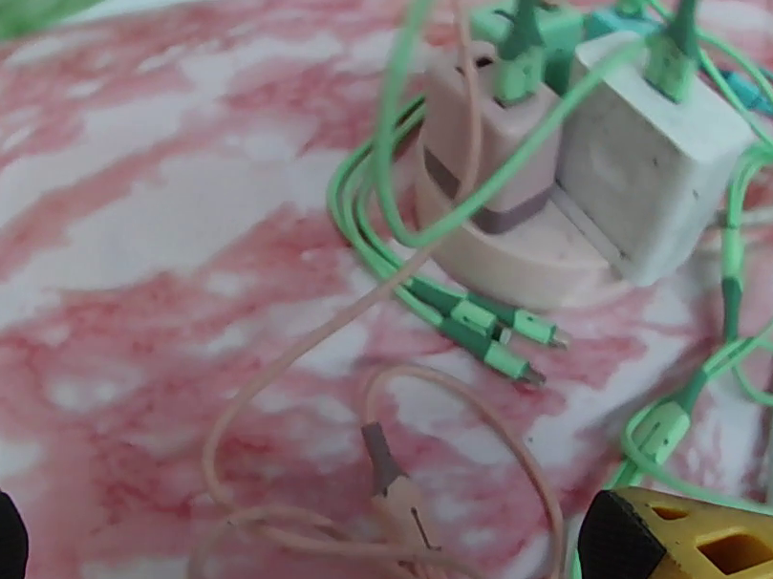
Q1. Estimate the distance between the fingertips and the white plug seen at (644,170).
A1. 13.2 cm

